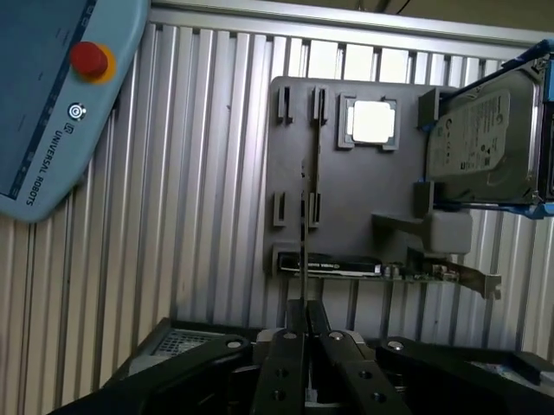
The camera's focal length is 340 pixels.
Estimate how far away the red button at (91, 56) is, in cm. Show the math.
True span ≈ 3.0 cm
Opposite edges: (77, 71), (100, 48)
Span in pixels = √((100 - 77)² + (71 - 48)²) = 33 px
Depth = focal length · true span / span in pixels = 340 · 3.0 / 33 = 30.9 cm
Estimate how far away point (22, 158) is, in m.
0.325
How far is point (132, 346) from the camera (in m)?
0.373
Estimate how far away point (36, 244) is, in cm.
36.4
